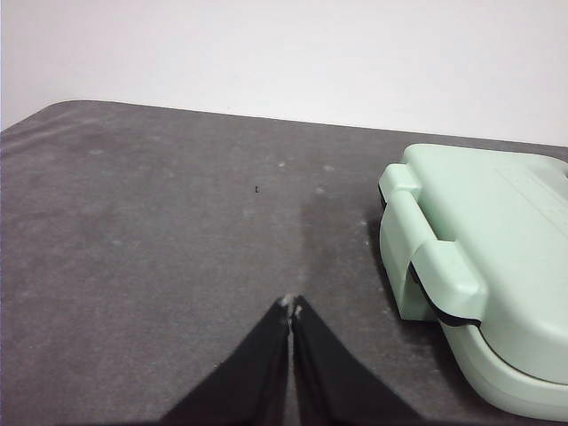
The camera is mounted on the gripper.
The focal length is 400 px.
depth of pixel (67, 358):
25.0 centimetres
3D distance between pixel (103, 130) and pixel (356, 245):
41.1 centimetres
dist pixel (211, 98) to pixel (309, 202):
33.9 centimetres
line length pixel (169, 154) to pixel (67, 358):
32.3 centimetres
